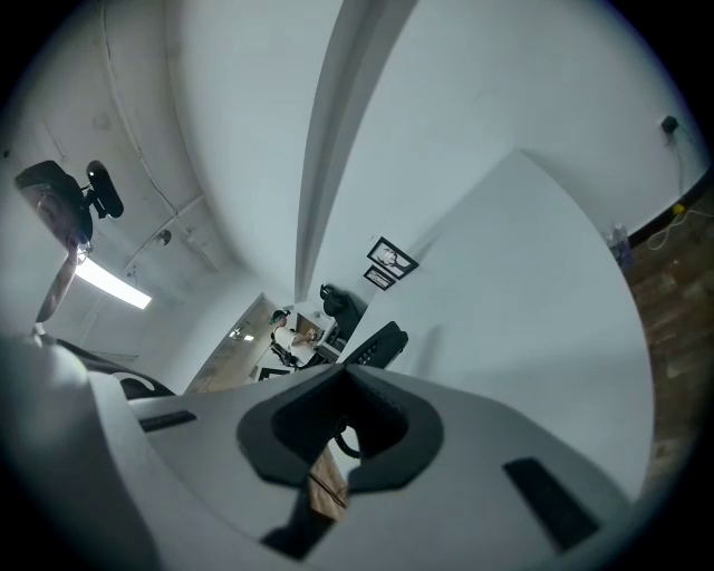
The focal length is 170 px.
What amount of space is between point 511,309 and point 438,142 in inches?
25.83

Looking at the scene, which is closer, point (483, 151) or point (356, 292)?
point (483, 151)

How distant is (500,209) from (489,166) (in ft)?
1.040

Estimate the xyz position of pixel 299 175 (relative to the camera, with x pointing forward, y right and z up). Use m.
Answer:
(0.764, -0.281, 0.568)

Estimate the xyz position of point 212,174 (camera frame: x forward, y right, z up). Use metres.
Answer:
(1.122, -1.309, 1.027)

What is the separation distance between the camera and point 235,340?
14.008 ft

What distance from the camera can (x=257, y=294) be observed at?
9.389 feet

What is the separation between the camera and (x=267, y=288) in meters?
2.971

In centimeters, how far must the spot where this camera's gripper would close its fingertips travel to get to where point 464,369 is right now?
20.8

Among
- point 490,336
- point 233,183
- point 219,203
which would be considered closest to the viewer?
point 490,336

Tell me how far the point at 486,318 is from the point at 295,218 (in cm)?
114.0

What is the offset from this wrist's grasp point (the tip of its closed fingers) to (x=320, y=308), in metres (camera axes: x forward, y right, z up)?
(2.603, -0.534, -0.325)

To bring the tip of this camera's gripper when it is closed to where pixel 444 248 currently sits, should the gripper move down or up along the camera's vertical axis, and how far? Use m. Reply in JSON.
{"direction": "up", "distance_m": 0.178}

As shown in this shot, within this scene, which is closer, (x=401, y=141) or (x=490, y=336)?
(x=490, y=336)

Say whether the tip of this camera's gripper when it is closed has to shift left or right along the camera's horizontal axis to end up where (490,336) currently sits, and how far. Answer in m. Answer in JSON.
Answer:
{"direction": "right", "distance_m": 0.202}

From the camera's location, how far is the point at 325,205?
104.8 cm

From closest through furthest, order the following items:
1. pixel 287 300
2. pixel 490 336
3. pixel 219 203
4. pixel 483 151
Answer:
pixel 490 336 → pixel 483 151 → pixel 219 203 → pixel 287 300

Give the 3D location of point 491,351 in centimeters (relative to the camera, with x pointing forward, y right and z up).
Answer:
(18.2, 18.5, -9.0)

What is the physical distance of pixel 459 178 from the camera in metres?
0.552

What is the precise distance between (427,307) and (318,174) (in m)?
0.906

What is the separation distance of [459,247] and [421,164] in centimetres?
42.4

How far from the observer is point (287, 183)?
2.777 feet

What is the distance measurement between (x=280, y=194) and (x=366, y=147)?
1.980 ft

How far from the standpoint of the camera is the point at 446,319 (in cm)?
31.7

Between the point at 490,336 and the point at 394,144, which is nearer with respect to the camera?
the point at 490,336

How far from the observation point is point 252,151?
2.484 feet

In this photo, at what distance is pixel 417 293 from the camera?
522 mm
